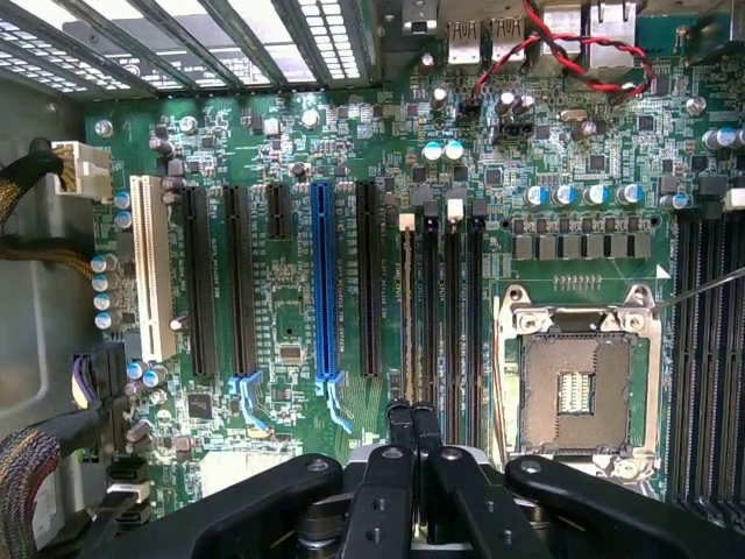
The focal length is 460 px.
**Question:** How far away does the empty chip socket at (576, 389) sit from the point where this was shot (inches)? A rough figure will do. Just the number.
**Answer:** 8

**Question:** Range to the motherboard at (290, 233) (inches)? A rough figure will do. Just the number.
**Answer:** 8

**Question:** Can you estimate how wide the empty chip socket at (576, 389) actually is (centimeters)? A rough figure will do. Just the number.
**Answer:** 5

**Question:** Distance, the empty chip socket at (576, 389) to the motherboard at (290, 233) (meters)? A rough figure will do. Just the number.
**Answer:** 0.15

